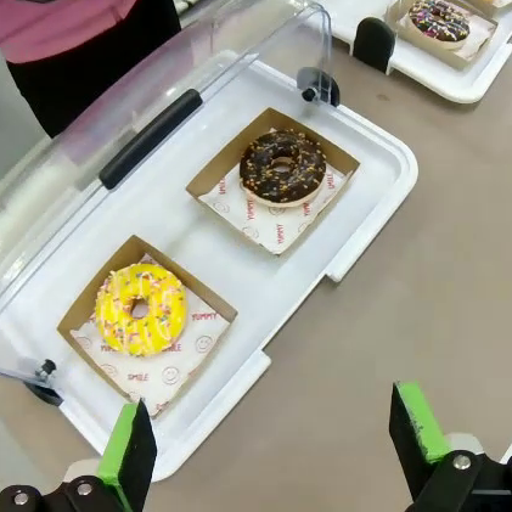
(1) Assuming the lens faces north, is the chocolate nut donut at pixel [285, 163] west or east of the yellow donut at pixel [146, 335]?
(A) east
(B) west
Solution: (A)
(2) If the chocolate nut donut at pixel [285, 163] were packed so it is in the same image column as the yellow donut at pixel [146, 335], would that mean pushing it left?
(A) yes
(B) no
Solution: (A)
